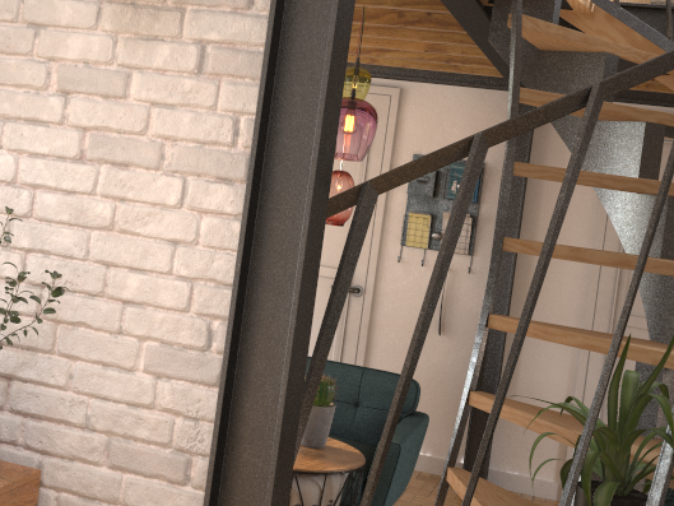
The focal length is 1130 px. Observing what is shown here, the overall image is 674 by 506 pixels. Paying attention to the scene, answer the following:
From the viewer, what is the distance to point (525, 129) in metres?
2.39

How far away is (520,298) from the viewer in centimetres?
690

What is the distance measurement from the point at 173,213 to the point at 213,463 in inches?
20.4

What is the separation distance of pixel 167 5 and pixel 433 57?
3.85m

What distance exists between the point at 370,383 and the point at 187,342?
334cm

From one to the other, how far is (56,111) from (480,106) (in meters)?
4.77

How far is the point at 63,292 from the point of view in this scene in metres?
2.33

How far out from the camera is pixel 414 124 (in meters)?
7.02

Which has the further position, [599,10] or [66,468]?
[599,10]

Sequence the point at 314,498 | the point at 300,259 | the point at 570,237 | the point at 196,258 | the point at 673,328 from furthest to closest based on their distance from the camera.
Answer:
the point at 570,237 → the point at 314,498 → the point at 673,328 → the point at 196,258 → the point at 300,259

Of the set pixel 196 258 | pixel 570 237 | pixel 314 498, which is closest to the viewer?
pixel 196 258

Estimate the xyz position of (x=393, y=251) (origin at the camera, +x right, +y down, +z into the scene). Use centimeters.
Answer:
(34, -1, 707)

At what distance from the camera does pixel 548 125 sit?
6.83 meters

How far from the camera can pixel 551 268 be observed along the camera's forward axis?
22.5 feet

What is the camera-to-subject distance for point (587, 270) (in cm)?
681

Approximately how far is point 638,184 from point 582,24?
3.85 ft

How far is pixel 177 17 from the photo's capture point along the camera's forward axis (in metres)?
2.35

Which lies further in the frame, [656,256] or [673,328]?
[656,256]

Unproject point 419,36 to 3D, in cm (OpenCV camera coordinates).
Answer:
(39, -102, 529)

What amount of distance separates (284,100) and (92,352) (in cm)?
69

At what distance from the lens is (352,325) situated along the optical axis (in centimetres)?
712

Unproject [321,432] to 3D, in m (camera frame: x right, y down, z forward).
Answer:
(-0.06, 0.71, 4.55)

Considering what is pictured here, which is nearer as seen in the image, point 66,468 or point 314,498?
point 66,468
